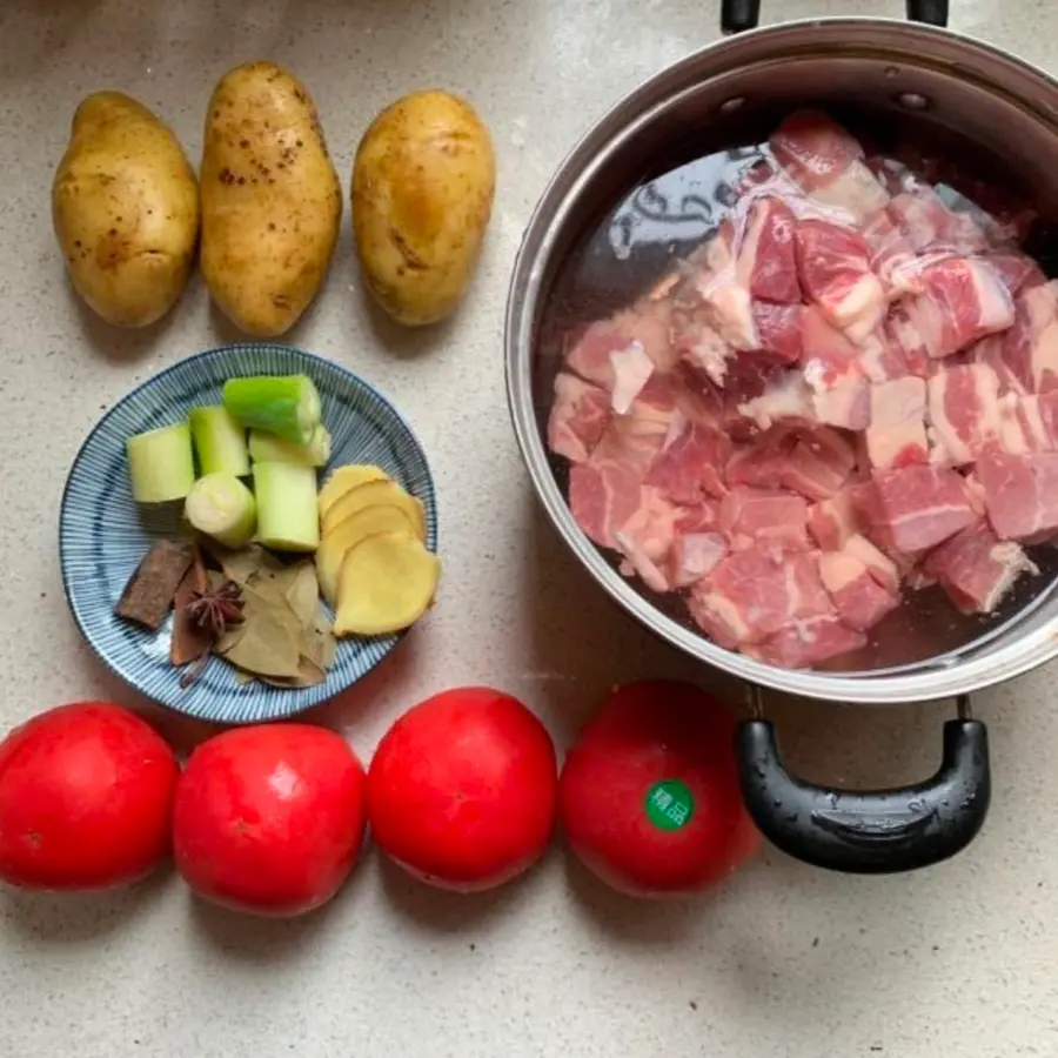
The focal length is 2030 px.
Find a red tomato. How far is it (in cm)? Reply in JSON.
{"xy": [657, 792], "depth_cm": 77.5}
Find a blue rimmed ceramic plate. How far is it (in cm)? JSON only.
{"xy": [133, 528], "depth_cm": 83.4}
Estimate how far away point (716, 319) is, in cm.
76.0
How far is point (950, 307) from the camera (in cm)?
77.4
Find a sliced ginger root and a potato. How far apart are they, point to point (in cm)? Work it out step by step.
Sliced ginger root: at (384, 584), depth ~ 81.0 cm
Potato: at (267, 199), depth ~ 81.3 cm
Difference across the image ~ 16.1 cm
Depth difference = 81.3 - 81.0 = 0.3 cm
Straight-line distance = sqrt(difference across the image**2 + depth difference**2) = sqrt(16.1**2 + 0.3**2) = 16.1 cm
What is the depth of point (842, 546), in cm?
77.0
